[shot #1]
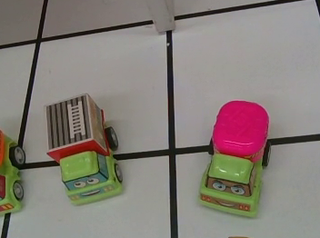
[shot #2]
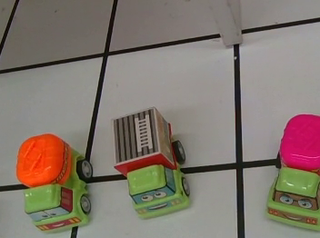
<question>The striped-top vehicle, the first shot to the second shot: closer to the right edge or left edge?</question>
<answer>right edge</answer>
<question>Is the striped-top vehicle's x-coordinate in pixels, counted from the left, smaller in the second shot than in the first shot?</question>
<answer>no</answer>
